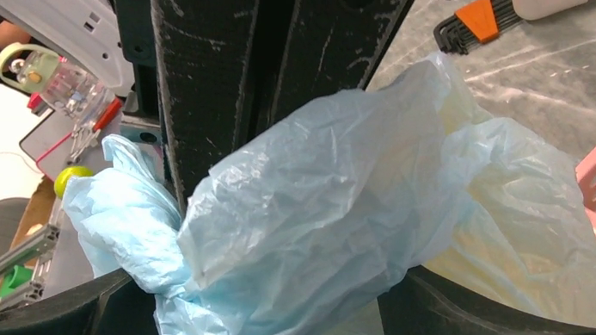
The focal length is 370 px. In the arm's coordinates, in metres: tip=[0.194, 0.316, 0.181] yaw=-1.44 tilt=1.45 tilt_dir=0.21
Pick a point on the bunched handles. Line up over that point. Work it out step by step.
Bunched handles: pixel (282, 247)
Going straight down, the gripper lands at: (277, 249)
Gap right in the image ≈ 0.040 m
Gap up in the image ≈ -0.029 m
Image right, in the arm's axes = (cos(yaw), sin(yaw)) = (cos(-1.44), sin(-1.44)) = (0.130, -0.991)
Image up, in the arm's axes = (-sin(yaw), cos(yaw)) = (0.991, 0.130)
Move = gap right × image right + gap up × image up = 0.040 × (0.130, -0.991) + (-0.029) × (0.991, 0.130) = (-0.024, -0.043) m
Target = tip + move = (0.194, 0.316) + (-0.024, -0.043) = (0.170, 0.273) m
Length of the move = √((-0.024)² + (-0.043)²) = 0.049 m
Lined up already (within 0.02 m)? 0.049 ≥ 0.02, so no
